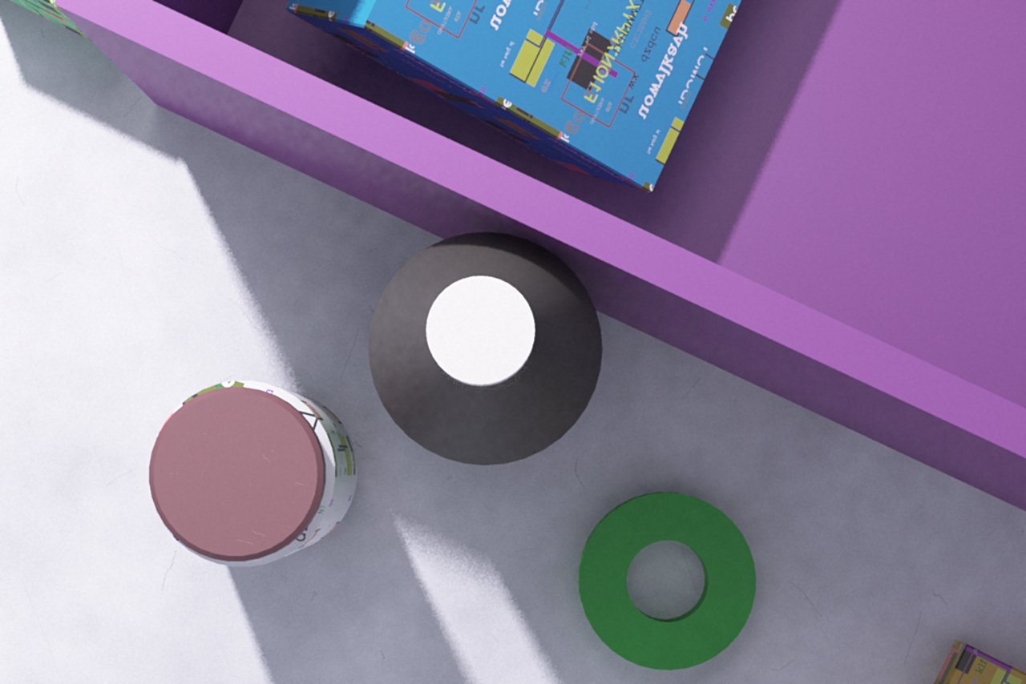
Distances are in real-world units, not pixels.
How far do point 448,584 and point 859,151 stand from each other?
239 millimetres

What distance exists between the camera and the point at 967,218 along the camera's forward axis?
978 mm

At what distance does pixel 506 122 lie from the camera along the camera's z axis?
0.921m

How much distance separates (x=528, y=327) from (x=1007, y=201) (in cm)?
36.2

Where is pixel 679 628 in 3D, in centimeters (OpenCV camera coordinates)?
(6.5, 11.2, 95.5)

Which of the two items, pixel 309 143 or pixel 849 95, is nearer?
pixel 309 143

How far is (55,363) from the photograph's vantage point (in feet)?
3.212

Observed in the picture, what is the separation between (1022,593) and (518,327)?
373 mm

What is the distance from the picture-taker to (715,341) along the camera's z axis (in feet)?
2.832

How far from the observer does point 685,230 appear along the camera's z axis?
97.8 cm

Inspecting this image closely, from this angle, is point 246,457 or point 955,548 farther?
point 955,548

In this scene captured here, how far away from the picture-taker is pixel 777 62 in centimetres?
98.1

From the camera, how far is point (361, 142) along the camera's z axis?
0.762 m

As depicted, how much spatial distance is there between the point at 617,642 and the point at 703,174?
0.190 meters

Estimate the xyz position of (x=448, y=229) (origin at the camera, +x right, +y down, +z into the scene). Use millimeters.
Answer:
(-24, -42, 922)

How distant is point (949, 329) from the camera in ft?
3.203
